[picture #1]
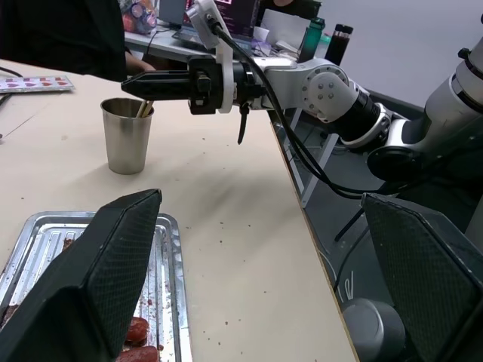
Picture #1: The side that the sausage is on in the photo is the left.
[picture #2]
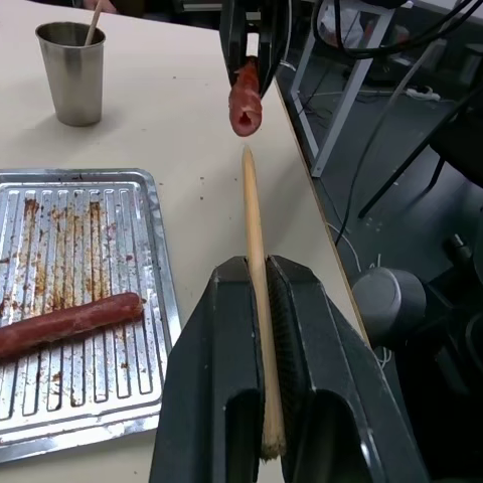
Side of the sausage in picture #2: left.
